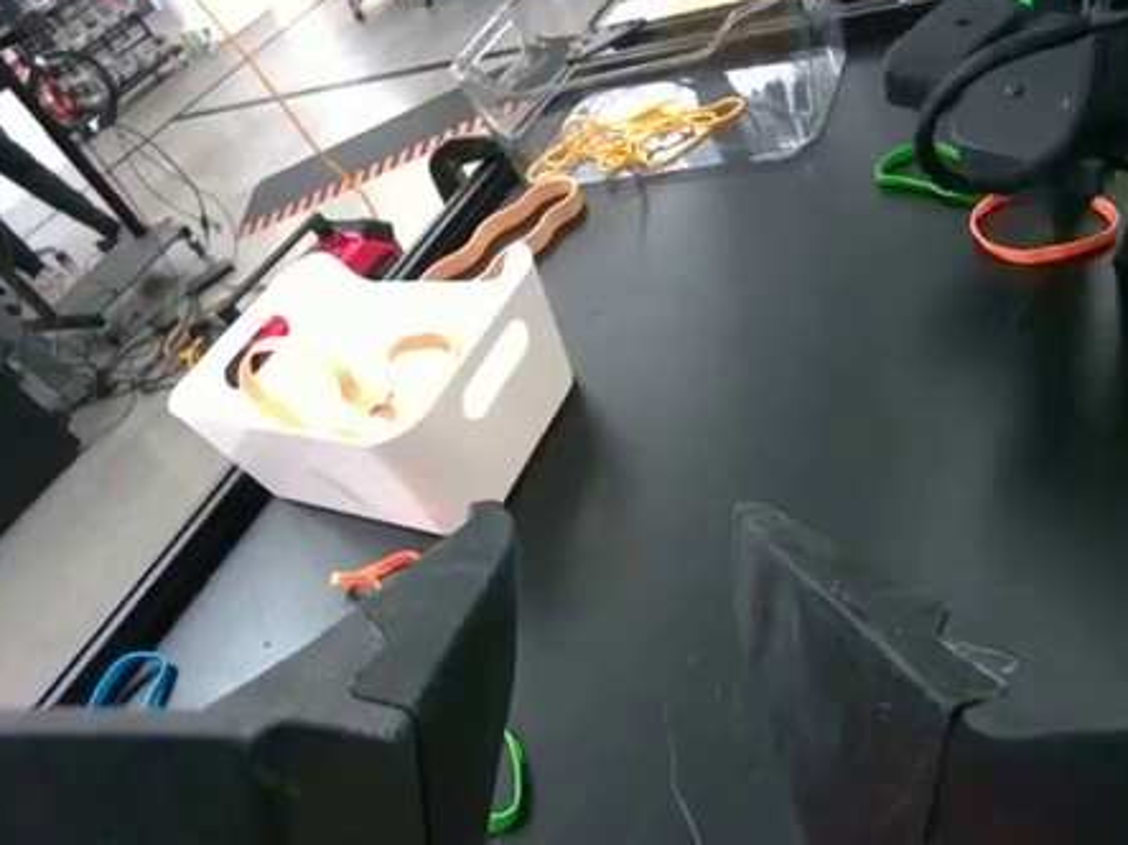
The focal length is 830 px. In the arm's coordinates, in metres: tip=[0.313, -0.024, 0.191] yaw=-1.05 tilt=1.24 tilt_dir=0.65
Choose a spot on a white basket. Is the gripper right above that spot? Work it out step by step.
White basket: at (406, 477)
Going straight down, the gripper lands: below the image
Offset right in the image ≈ -0.136 m
Offset up in the image ≈ 0.190 m
Image right, in the arm's axes = (cos(yaw), sin(yaw)) = (cos(-1.05), sin(-1.05)) = (0.498, -0.867)
Image up, in the arm's axes = (-sin(yaw), cos(yaw)) = (0.867, 0.498)
Move = offset right * image right + offset up * image up = -0.136 * (0.498, -0.867) + 0.190 * (0.867, 0.498) = (0.097, 0.213) m
New position = tip + move = (0.313, -0.024) + (0.097, 0.213) = (0.410, 0.189) m
Length of the move = sqrt(0.097^2 + 0.213^2) = 0.234 m
Lined up (within 0.02 m)? 0.234 >= 0.02, so no
